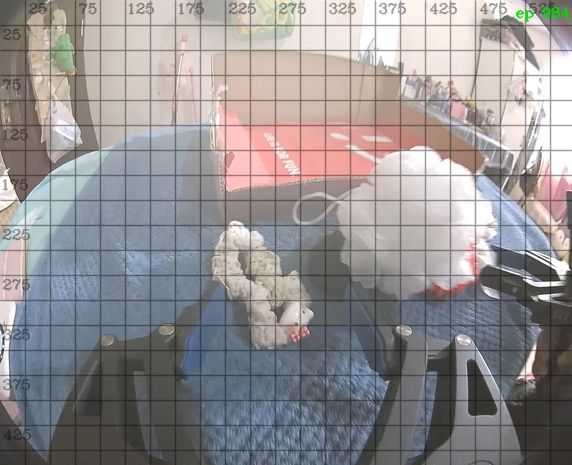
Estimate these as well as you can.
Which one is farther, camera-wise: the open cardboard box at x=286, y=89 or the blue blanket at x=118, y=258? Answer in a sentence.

Looking at the open cardboard box at x=286, y=89 and the blue blanket at x=118, y=258, the one further back is the open cardboard box.

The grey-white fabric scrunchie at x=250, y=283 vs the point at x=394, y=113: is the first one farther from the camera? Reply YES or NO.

NO.

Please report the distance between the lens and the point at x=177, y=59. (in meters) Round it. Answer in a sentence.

The range from the camera to the point at x=177, y=59 is 0.81 metres.

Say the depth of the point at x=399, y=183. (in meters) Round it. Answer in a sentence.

The distance between the lens and the point at x=399, y=183 is 0.09 metres.

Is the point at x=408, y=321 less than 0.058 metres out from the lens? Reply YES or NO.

NO.

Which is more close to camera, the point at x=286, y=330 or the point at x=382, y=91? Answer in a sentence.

In the depth comparison of the point at x=286, y=330 and the point at x=382, y=91, the closer one is the point at x=286, y=330.

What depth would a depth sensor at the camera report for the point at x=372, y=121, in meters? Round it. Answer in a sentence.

The distance from the camera to the point at x=372, y=121 is 0.41 metres.

